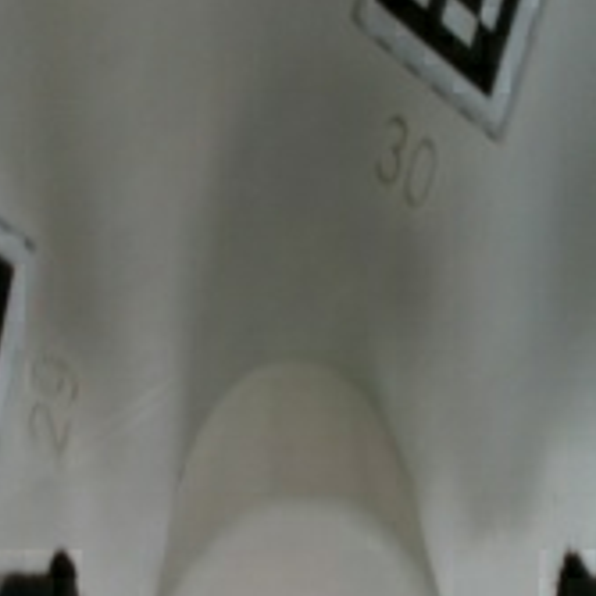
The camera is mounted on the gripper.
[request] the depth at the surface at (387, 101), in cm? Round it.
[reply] 9 cm
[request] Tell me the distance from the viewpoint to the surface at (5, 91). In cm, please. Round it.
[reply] 9 cm
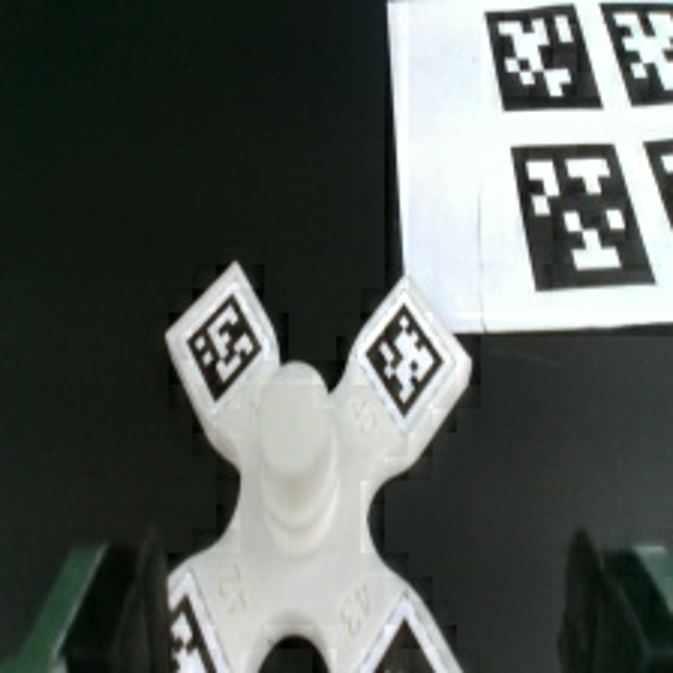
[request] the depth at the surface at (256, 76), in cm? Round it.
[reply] 24 cm
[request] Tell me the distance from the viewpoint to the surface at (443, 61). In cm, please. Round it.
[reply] 24 cm
